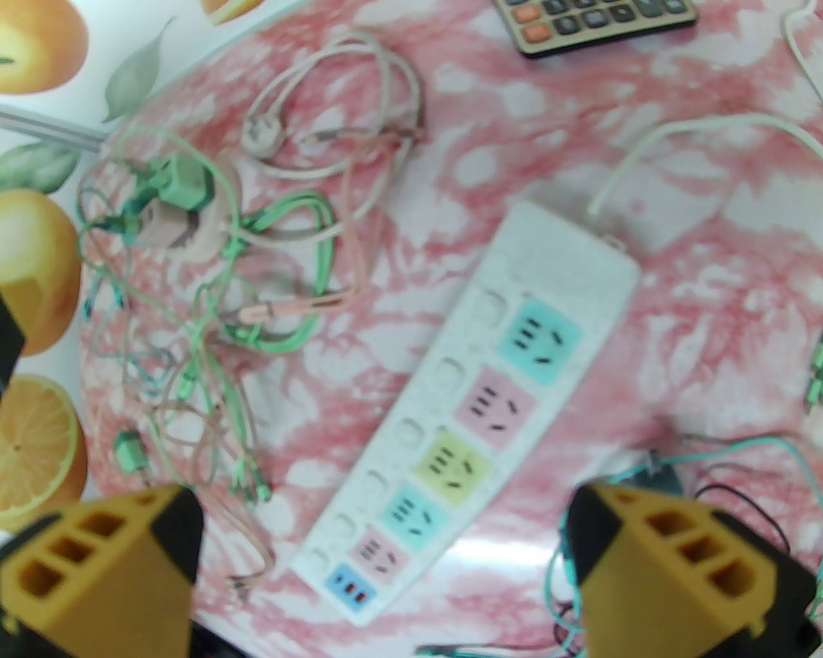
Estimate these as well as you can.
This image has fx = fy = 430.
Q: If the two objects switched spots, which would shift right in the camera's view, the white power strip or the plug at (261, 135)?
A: The plug
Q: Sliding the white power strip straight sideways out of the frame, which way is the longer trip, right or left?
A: Left
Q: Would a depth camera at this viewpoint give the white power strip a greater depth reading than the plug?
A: No
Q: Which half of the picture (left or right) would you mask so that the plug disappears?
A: Left
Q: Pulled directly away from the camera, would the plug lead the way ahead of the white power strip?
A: Yes
